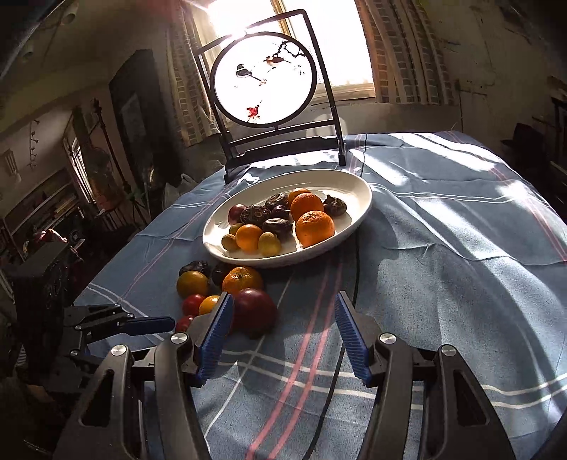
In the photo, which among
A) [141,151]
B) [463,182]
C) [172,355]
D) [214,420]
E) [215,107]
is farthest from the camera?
[141,151]

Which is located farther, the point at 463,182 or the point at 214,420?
the point at 463,182

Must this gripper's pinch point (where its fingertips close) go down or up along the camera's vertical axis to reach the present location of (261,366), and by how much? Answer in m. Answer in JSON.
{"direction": "down", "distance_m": 0.066}

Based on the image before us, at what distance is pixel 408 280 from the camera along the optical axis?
182 mm

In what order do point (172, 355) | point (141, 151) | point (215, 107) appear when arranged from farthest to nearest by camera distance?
point (141, 151)
point (215, 107)
point (172, 355)

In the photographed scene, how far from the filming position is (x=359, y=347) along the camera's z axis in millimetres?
77

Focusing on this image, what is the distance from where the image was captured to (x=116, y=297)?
292mm

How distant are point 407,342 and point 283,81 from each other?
0.624 metres

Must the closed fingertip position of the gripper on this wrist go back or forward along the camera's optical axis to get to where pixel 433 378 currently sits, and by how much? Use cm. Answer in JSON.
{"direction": "back", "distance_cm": 7.2}

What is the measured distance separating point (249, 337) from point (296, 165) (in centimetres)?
50.6

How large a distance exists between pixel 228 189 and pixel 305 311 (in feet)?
1.460

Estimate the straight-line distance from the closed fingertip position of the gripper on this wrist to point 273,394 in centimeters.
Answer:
7.8

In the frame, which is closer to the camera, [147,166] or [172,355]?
[172,355]

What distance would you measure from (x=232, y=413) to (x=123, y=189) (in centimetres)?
251.5

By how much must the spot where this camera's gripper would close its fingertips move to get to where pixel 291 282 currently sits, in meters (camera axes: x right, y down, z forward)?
(0.005, 0.008, 0.103)

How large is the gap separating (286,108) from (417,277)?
1.776 ft

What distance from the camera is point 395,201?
11.33 inches

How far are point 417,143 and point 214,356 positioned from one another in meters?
0.704

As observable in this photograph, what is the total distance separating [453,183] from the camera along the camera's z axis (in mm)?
302

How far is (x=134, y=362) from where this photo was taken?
0.062 m

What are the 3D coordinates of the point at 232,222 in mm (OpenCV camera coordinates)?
(-82, -29, 329)

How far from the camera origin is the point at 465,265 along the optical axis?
0.166 meters

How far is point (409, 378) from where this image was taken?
0.172ft

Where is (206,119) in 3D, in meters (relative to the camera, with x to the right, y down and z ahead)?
(-0.482, -0.750, 1.126)

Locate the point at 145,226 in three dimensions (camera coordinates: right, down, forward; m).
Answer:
(-1.557, -0.161, 2.061)

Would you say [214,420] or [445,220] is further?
[445,220]

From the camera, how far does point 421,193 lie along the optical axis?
12.08 inches
